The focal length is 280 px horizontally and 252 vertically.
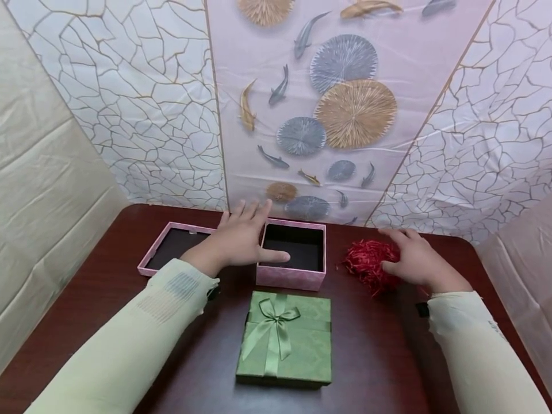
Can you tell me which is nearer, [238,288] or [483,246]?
[238,288]

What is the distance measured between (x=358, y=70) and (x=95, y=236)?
69.3 centimetres

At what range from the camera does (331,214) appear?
2.512 feet

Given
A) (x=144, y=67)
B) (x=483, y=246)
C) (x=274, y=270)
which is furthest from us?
(x=483, y=246)

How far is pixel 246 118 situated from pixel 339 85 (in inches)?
7.31

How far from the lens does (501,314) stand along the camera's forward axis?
2.101ft

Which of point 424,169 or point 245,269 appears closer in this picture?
point 424,169

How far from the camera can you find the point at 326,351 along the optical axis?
45.9 cm

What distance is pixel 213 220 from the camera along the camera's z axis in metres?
0.769

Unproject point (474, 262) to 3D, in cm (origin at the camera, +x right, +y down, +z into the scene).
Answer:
(58.5, 18.3, 76.3)

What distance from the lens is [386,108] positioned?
0.489 meters

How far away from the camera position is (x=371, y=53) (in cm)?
41.9

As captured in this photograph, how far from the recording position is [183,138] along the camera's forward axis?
1.957ft

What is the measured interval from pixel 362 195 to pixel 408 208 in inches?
5.29

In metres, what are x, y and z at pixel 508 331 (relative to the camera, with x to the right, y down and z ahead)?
(0.566, 0.337, 0.623)

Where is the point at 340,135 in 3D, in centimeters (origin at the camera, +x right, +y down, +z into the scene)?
(12.9, -15.8, 54.4)

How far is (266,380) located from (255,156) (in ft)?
1.512

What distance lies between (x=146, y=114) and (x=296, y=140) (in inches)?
11.44

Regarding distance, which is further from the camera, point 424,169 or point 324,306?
point 424,169

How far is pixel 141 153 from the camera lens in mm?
649

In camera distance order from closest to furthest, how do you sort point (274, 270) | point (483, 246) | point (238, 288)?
point (274, 270) → point (238, 288) → point (483, 246)

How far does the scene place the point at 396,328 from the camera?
57.7 cm

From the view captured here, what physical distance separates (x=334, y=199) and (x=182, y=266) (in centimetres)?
41.2
